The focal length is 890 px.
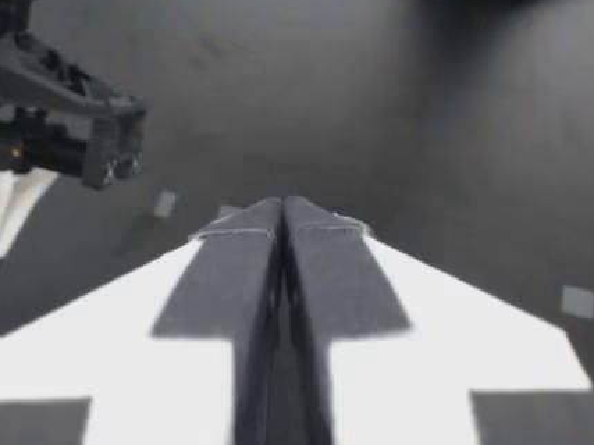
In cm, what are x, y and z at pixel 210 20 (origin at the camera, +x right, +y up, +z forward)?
(-6.1, 14.3, 62.2)

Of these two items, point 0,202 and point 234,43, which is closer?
point 0,202

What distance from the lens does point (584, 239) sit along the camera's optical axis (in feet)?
1.75

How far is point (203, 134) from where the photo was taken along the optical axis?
0.57m

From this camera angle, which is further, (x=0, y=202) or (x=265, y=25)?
(x=265, y=25)

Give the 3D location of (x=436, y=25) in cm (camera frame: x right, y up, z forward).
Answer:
(9.9, 14.0, 62.6)

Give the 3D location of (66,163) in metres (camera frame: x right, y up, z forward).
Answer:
(-0.104, 0.027, 0.399)

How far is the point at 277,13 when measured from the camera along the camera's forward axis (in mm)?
629

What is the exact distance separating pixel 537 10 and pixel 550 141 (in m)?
0.12

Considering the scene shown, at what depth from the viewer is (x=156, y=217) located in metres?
0.53

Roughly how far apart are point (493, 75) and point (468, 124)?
48 millimetres

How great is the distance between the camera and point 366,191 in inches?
21.55

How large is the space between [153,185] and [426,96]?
19.0cm

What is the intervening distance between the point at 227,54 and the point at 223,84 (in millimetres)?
27

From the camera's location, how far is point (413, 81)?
0.60 metres

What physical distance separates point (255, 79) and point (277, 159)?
6.8 centimetres

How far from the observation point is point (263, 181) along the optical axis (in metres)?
0.55

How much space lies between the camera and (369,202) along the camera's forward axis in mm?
543

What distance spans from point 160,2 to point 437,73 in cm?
20.4

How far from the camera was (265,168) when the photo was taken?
0.55 metres
